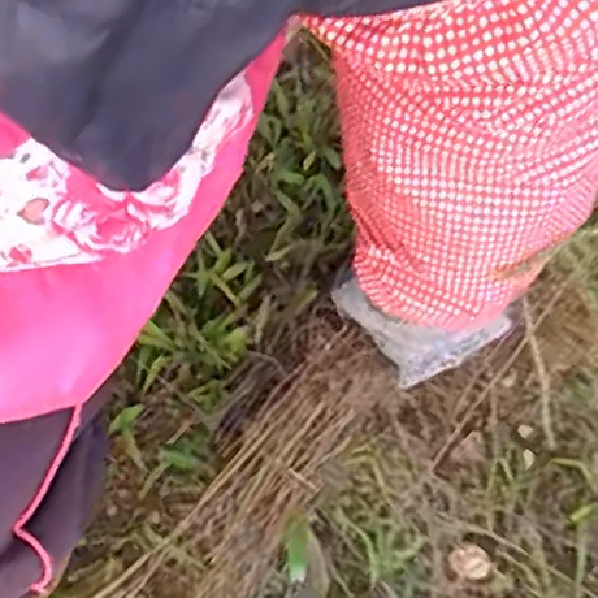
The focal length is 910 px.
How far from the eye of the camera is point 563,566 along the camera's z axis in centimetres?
65.5

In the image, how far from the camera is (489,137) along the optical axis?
356 mm

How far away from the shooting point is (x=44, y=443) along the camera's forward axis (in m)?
0.306

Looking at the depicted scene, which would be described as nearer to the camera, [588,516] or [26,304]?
[26,304]

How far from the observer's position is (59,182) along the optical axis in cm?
30.7

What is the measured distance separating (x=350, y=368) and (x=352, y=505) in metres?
0.156

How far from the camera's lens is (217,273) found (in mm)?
670

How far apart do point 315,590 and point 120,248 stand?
1.207 ft

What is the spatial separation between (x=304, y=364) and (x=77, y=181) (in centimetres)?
26.0

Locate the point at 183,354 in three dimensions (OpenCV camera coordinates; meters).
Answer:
(-0.084, 0.040, 0.659)

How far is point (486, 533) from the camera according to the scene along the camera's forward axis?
2.203 feet

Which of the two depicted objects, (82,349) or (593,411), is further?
(593,411)

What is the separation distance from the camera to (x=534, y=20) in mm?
287

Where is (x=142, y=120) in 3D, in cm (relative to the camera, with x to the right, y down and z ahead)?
(-3.6, -4.1, 20.4)

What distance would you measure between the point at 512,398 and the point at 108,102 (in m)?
0.558

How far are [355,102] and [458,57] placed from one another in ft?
0.286

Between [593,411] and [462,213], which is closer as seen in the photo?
[462,213]

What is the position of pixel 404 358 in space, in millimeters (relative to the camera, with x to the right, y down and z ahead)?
(61, 34, 536)

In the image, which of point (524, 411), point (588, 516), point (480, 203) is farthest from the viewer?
point (524, 411)

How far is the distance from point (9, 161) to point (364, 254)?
243 millimetres

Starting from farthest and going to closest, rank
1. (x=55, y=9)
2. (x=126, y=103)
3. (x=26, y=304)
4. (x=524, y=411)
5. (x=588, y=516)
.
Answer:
(x=524, y=411) > (x=588, y=516) > (x=26, y=304) > (x=126, y=103) > (x=55, y=9)

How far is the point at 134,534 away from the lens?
68.2cm

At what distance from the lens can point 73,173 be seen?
312 mm
